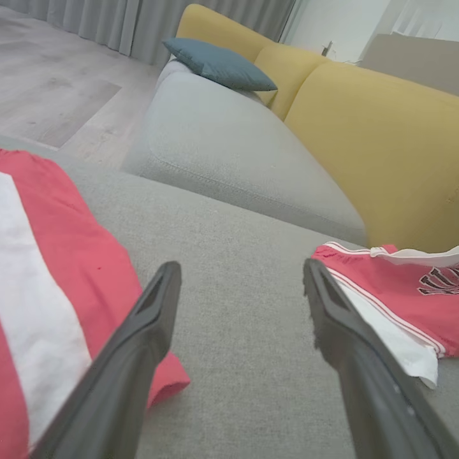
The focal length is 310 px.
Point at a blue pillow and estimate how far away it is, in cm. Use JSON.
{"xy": [212, 61], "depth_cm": 149.8}
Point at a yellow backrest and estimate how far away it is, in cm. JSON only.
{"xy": [447, 171], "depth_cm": 64.3}
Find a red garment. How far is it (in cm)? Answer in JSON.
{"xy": [456, 297], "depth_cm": 34.8}
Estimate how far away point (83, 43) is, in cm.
281.5
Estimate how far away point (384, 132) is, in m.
0.85
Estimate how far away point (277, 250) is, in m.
0.37
